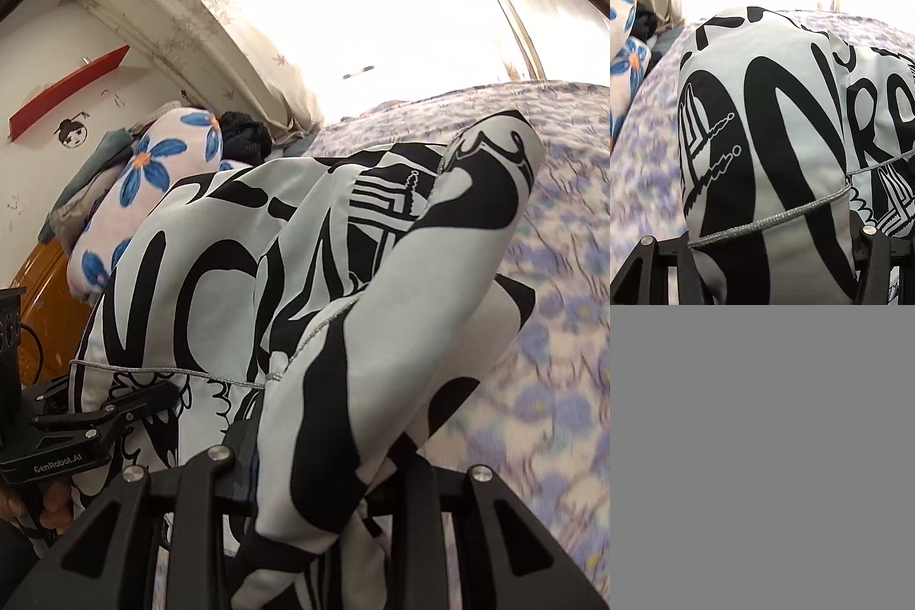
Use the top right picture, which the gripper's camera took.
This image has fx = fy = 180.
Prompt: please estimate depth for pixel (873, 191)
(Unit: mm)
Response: 132 mm

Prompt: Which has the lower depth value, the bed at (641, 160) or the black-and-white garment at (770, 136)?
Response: the black-and-white garment

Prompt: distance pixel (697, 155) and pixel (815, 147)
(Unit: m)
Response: 0.048 m

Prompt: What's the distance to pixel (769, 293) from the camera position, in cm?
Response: 5.1 cm

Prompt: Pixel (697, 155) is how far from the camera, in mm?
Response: 73 mm

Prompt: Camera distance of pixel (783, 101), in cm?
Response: 7.5 cm

